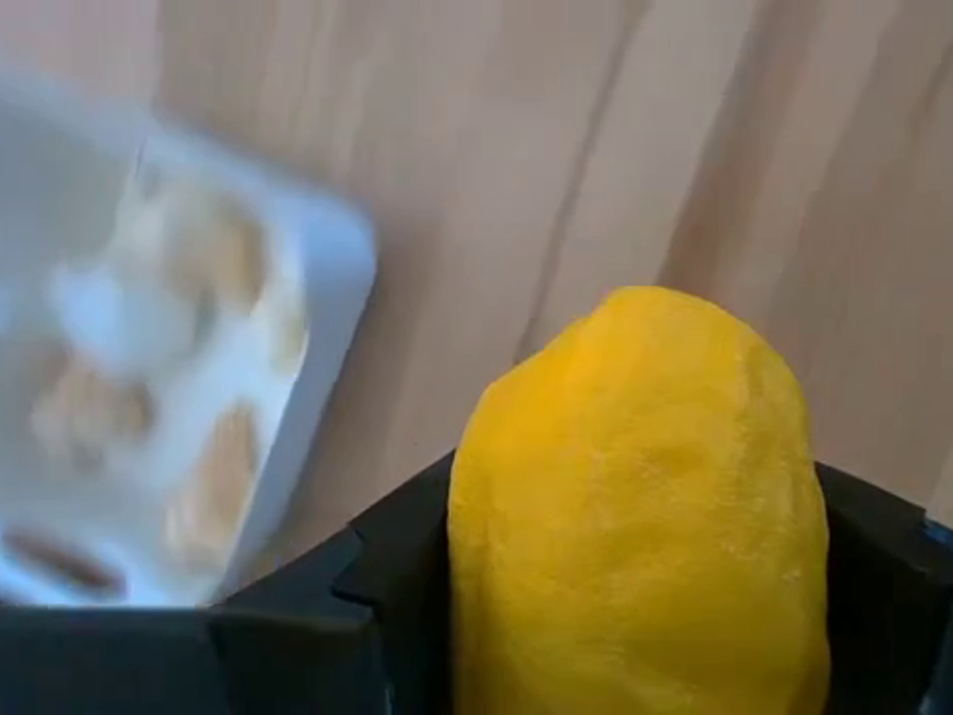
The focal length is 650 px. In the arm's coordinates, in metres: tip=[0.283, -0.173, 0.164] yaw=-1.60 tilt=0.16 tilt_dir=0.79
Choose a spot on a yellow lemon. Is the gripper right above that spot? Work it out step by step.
Yellow lemon: pixel (634, 495)
Going straight down, the gripper lands at: (608, 475)
Offset right in the image ≈ 0.004 m
Offset up in the image ≈ 0.014 m (measured parallel to the ground, though from here the point appears below the landing spot)
Image right, in the arm's axes = (cos(yaw), sin(yaw)) = (cos(-1.60), sin(-1.60)) = (-0.029, -1.000)
Image up, in the arm's axes = (-sin(yaw), cos(yaw)) = (1.000, -0.029)
Move = offset right × image right + offset up × image up = 0.004 × (-0.029, -1.000) + 0.014 × (1.000, -0.029) = (0.014, -0.004) m
New position = tip + move = (0.283, -0.173) + (0.014, -0.004) = (0.297, -0.177) m
Distance to move = √(0.014² + (-0.004)²) = 0.015 m
Lined up (within 0.02 m)? 0.015 < 0.02, so yes
